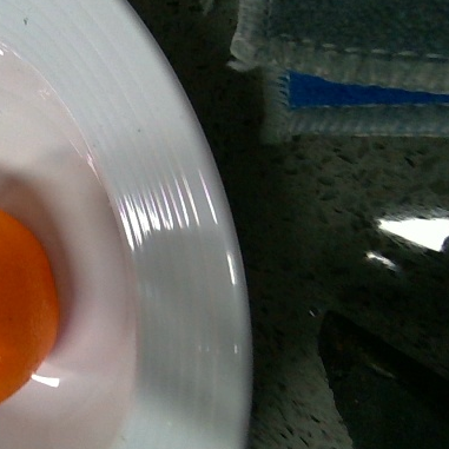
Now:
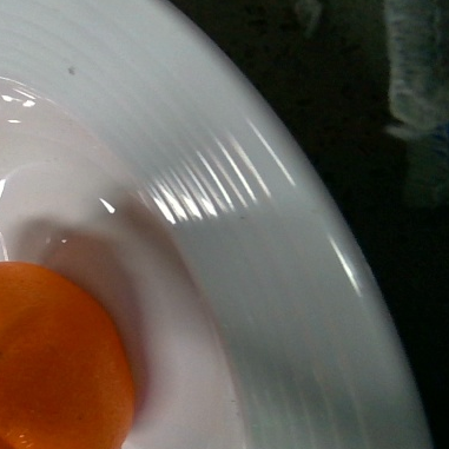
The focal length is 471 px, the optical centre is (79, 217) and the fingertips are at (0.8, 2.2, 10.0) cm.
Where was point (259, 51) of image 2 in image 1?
[173, 26]
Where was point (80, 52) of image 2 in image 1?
[33, 5]
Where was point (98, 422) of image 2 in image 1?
[25, 325]
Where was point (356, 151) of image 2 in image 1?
[234, 105]
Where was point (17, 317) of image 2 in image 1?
out of view
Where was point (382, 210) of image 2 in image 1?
[249, 150]
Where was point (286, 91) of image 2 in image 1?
[190, 58]
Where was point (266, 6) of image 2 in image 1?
out of view
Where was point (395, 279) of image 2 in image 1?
[255, 205]
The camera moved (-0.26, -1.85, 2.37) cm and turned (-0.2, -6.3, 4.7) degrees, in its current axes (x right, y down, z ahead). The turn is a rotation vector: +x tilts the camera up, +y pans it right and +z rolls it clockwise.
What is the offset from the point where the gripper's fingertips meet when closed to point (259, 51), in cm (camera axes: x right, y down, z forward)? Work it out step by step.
In image 1: (173, 26)
Lens distortion: small
With the camera's turn undone = (173, 26) rotated by (0.2, 6.3, -4.7) degrees = (212, 10)
Parallax in x = 212 − 259 = -47 px
Pixels from centre = 212 − 79 = 133 px
Depth = (focal length × move right − pixels from centre × move ahead) / parallax = (471 × (-0.26) − 133 × 2.37) / (-47) = (-122.46 − 315.21) / (-47) = -437.67 / (-47) = 9.3 cm
Right of the camera = (x − centre x) × depth / focal length = (259 − 79) × 9.3 / 471 = 3.6 cm
Down from the camera = (y − centre y) × depth / focal length = (51 − 217) × 9.3 / 471 = -3.3 cm
From the fingertips = (right, down, depth) − fingertips = (3.6, -3.3, 9.3) − (0.8, 2.2, 10.0) = (2.8, -5.5, -0.7) cm
Between the fingers? no
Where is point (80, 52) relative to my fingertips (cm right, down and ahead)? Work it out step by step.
In image 1: (33, 5)
Lens distortion: small
With the camera's turn undone = (33, 5) rotated by (0.2, 6.3, -4.7) degrees = (68, 7)
Parallax in y = 7 − 52 = -45 px
Pixels from centre = 7 − 217 = -210 px
Depth = (focal length × move down − pixels from centre × move ahead) / parallax = (471 × (-1.85) − (-210) × 2.37) / (-45) = (-871.35 − (-497.7)) / (-45) = -373.65 / (-45) = 8.3 cm
Right of the camera = (x − centre x) × depth / focal length = (80 − 79) × 8.3 / 471 = 0.0 cm
Down from the camera = (y − centre y) × depth / focal length = (52 − 217) × 8.3 / 471 = -2.9 cm
From the fingertips = (right, down, depth) − fingertips = (0.0, -2.9, 8.3) − (0.8, 2.2, 10.0) = (-0.8, -5.1, -1.7) cm
Between the fingers? no
